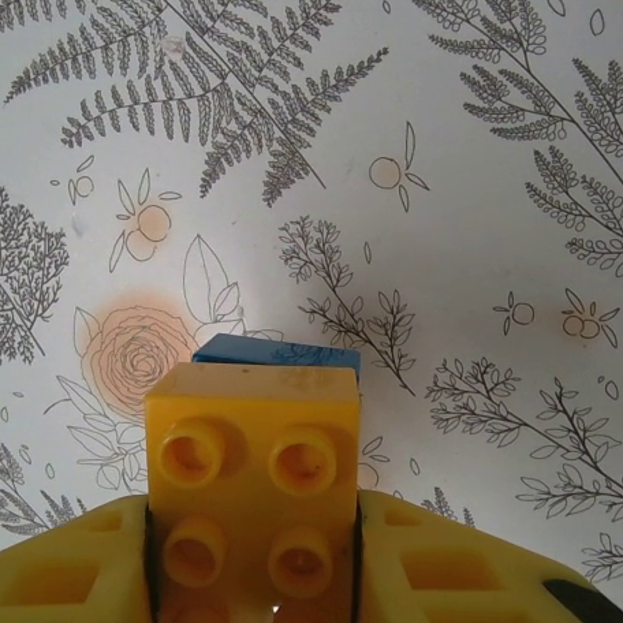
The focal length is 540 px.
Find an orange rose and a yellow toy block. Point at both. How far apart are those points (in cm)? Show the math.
Orange rose: pixel (138, 343), depth ≈ 16.6 cm
Yellow toy block: pixel (250, 443), depth ≈ 7.9 cm
Difference in the image plane ≈ 3.6 cm
Depth difference = 16.6 − 7.9 = 8.7 cm
Total distance = √(difference in the image plane² + depth difference²) = √(3.6² + 8.7²) = 9.4 cm
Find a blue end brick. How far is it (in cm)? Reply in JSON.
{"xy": [227, 347], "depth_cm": 11.9}
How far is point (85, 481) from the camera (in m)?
0.181
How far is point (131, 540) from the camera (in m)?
0.075
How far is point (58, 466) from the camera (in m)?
0.182
